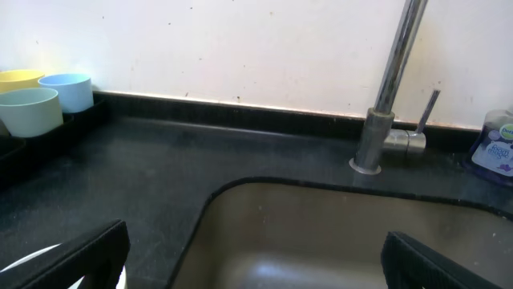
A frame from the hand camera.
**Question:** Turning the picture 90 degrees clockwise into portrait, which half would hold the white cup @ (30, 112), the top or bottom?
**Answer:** top

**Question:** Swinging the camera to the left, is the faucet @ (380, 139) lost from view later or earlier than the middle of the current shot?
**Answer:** earlier

